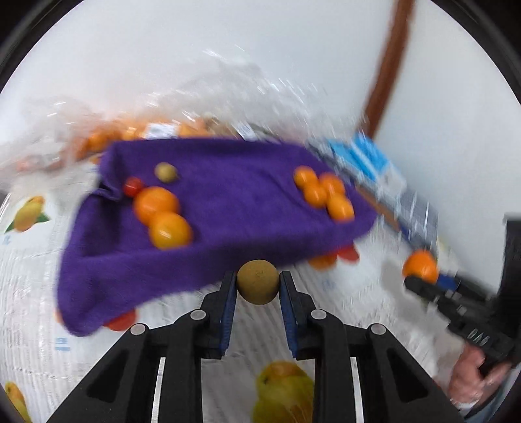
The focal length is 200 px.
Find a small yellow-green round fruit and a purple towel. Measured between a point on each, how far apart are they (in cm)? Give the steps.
Small yellow-green round fruit: pixel (257, 286), depth ≈ 10.7 cm
Purple towel: pixel (228, 201), depth ≈ 22.7 cm
Offset across the image ≈ 6.9 cm
Depth offset = 22.7 - 10.7 = 12.0 cm
Total distance = √(offset across the image² + depth offset²) = √(6.9² + 12.0²) = 13.8 cm
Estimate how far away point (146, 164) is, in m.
0.23
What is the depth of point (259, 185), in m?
0.27
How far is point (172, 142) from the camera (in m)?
0.25
